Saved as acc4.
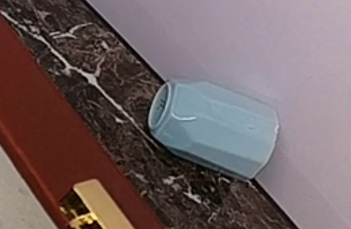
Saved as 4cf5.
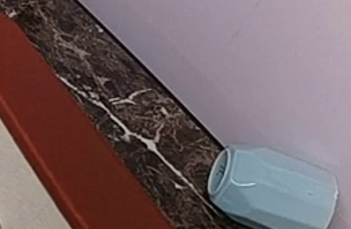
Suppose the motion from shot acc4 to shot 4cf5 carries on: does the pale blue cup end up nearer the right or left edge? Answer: right
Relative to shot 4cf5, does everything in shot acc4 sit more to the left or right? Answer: left
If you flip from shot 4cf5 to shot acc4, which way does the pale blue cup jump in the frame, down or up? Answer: up
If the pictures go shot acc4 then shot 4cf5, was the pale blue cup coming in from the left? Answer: yes
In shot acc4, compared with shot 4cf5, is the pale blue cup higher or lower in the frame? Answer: higher
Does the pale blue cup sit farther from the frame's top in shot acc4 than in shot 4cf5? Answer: no
